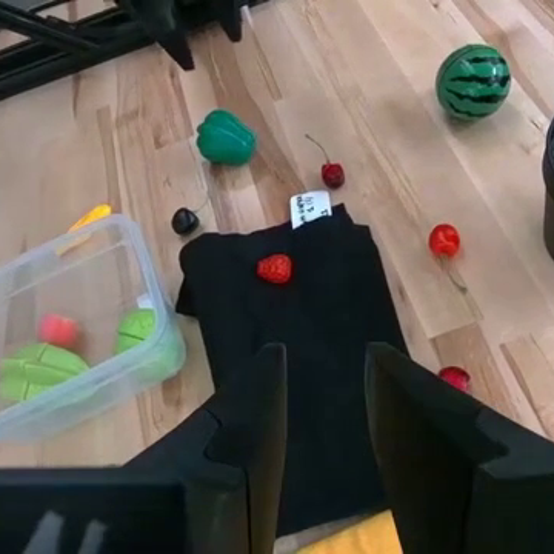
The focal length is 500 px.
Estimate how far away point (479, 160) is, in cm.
43.6
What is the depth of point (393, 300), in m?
0.389
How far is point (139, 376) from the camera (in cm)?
36.3
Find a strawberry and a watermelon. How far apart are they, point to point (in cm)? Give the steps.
Strawberry: pixel (273, 268), depth ≈ 39.9 cm
Watermelon: pixel (471, 80), depth ≈ 41.4 cm
Gap in the image plane ≈ 22.8 cm
Depth gap = 41.4 - 39.9 = 1.5 cm
Distance = √(gap in the image plane² + depth gap²) = √(22.8² + 1.5²) = 22.8 cm
